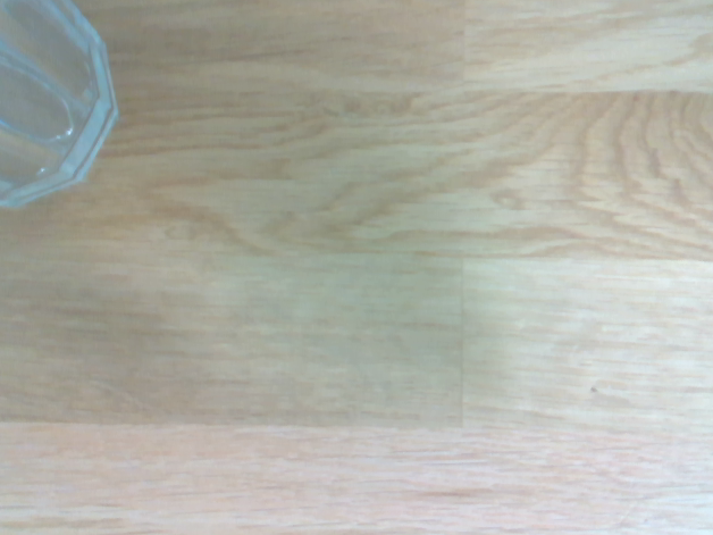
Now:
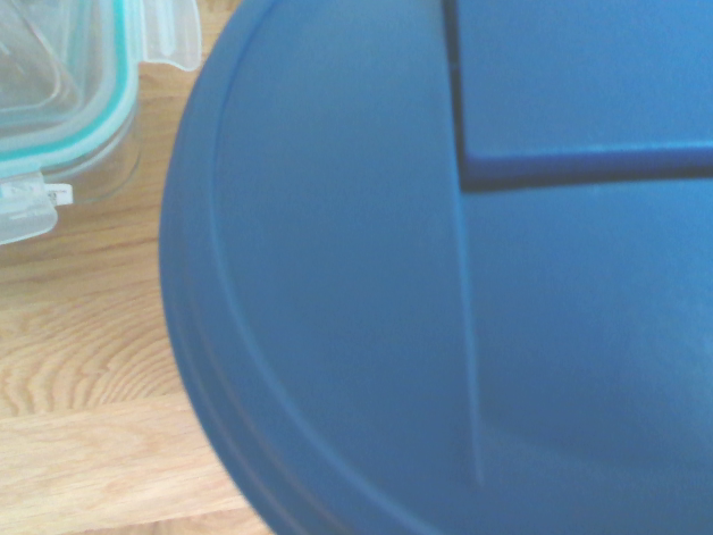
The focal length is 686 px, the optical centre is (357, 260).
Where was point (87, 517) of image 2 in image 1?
[670, 81]
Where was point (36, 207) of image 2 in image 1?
out of view
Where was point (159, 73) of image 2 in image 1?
out of view
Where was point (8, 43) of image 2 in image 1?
out of view
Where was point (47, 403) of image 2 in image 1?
out of view
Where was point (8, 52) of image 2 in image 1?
out of view
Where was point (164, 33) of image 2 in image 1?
out of view
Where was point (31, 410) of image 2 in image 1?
out of view
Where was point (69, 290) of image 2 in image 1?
out of view
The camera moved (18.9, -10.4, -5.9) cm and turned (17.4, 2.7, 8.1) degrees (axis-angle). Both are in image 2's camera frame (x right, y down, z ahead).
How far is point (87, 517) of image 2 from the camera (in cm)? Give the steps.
Same point in image 1: (670, 81)
Lens distortion: small
Corrected for the turn = (670, 81) rotated by (-17.4, -2.7, -8.1) degrees = (608, 257)
Parallax in x = 608 − 87 = 521 px
Pixels from centre = 608 − 357 = 251 px
Depth = (focal length × move right − pixels from centre × move ahead) / parallax = (686 × 18.9 − 251 × (-5.9)) / 521 = (12965.4 − (-1480.9)) / 521 = 14446.3 / 521 = 27.7 cm
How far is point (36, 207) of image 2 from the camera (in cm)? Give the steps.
Same point in image 1: out of view, so can't triangulate
Estimated depth ≈ 26.9 cm
